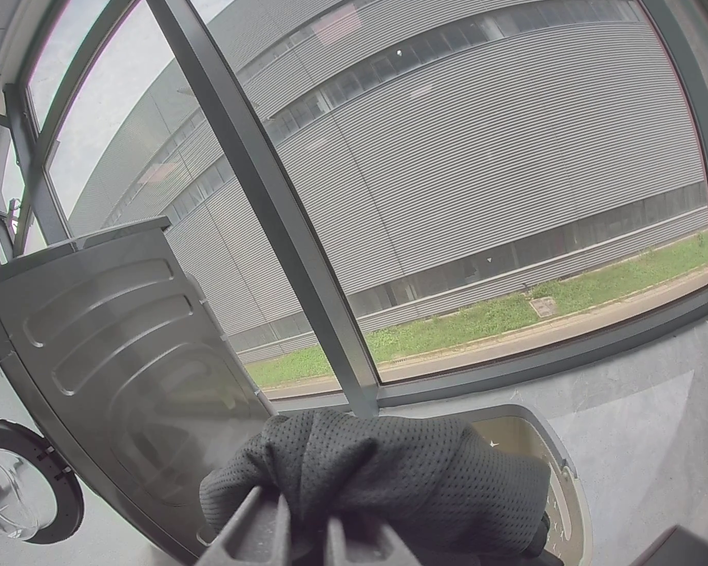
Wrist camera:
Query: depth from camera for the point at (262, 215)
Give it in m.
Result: Approximately 0.684 m.
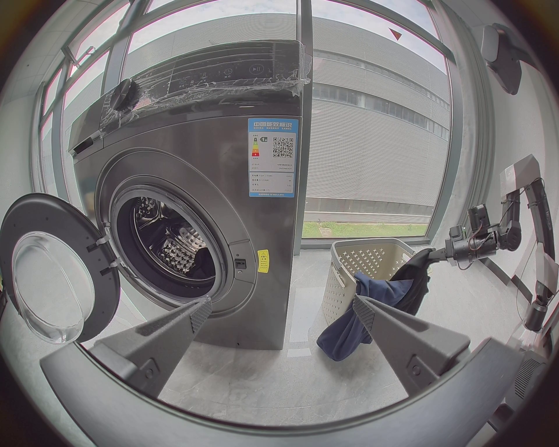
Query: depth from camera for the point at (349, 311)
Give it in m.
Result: Approximately 0.367 m.
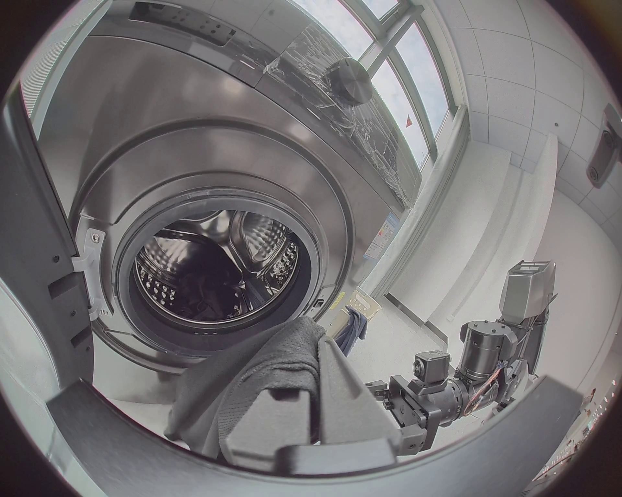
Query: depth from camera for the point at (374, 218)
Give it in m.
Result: Approximately 0.300 m.
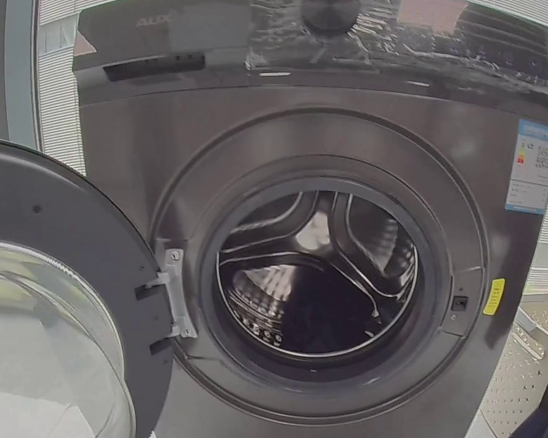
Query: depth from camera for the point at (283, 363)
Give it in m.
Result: Approximately 0.479 m.
